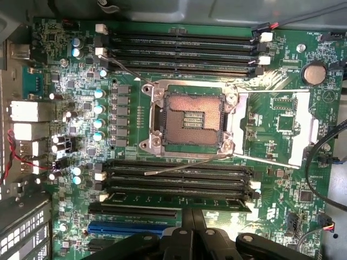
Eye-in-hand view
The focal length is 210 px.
Operator: How wide is the coin battery seen at (313, 73) where the fingers would close on it?
Robot: approx. 23 millimeters
Operator: Give me the direct distance from the coin battery seen at (313, 73) to the ram seen at (167, 200).
Robot: approx. 185 millimeters
Operator: How far does the ram seen at (167, 200) lie from the point of view of this shot?
Robot: approx. 206 millimeters
